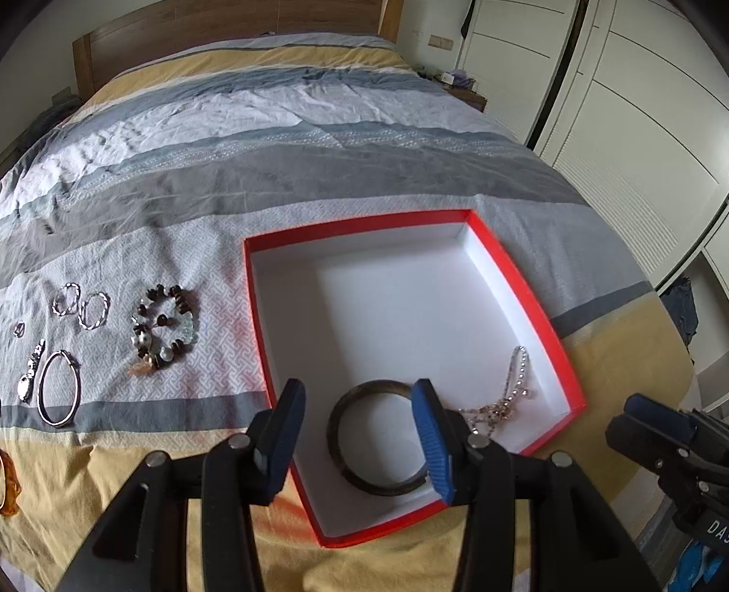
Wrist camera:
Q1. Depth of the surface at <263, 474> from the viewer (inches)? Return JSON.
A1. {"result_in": 2.6}

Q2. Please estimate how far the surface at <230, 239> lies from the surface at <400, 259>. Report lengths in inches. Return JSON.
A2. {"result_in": 6.2}

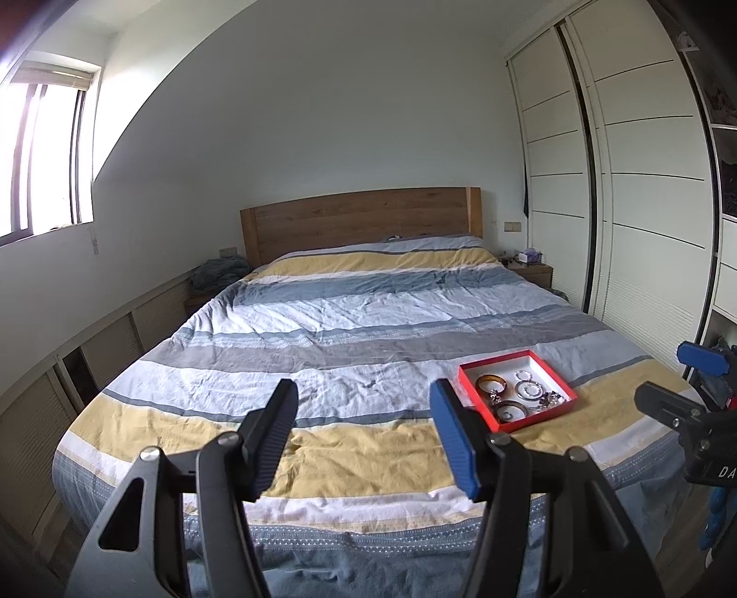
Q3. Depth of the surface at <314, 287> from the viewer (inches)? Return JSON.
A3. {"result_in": 56.4}

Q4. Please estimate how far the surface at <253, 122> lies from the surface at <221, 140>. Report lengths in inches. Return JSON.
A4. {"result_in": 12.2}

